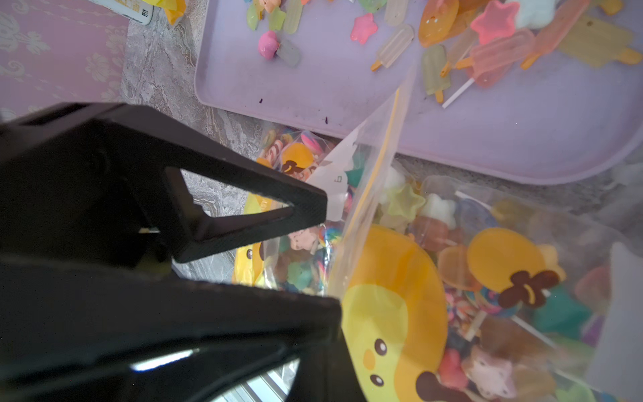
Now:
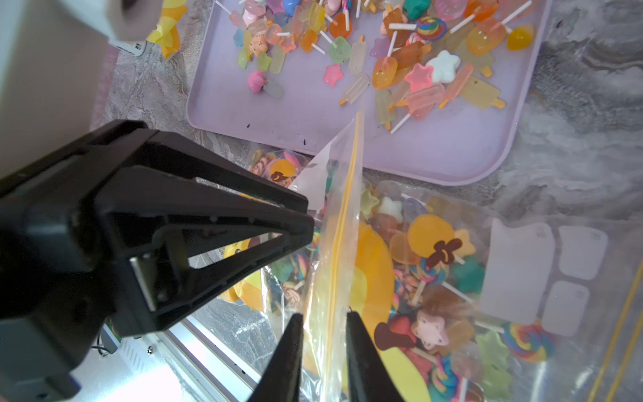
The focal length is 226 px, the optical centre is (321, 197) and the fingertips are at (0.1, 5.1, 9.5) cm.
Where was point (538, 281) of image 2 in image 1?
out of view
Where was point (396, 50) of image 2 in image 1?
out of view
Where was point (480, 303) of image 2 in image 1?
[590, 368]
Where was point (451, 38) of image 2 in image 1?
out of view
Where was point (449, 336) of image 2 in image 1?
[517, 386]
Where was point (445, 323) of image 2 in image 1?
[512, 369]
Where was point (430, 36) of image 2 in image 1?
out of view
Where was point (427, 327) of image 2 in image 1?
[487, 371]
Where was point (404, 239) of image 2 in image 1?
[460, 255]
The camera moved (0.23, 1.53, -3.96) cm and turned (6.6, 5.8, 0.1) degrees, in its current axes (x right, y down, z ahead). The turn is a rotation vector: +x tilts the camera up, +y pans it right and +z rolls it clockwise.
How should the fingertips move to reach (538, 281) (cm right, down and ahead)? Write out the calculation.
In image 1: out of view, so can't triangulate
Depth by eye ≈ 12.1 cm
Right of the camera ≈ 11.7 cm
Down from the camera ≈ 4.2 cm
Offset = (right, down, depth) - fingertips = (11.7, 4.2, 12.1) - (0.1, 5.1, 9.5) = (11.6, -0.9, 2.6) cm
Would the fingertips close on that exact spot? no
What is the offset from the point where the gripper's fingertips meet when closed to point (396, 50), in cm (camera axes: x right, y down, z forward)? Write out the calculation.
In image 1: out of view, so can't triangulate
Depth by eye ≈ 19.4 cm
Right of the camera ≈ 6.4 cm
Down from the camera ≈ -11.8 cm
Offset = (right, down, depth) - fingertips = (6.4, -11.8, 19.4) - (0.1, 5.1, 9.5) = (6.3, -16.9, 9.9) cm
Would the fingertips close on that exact spot? no
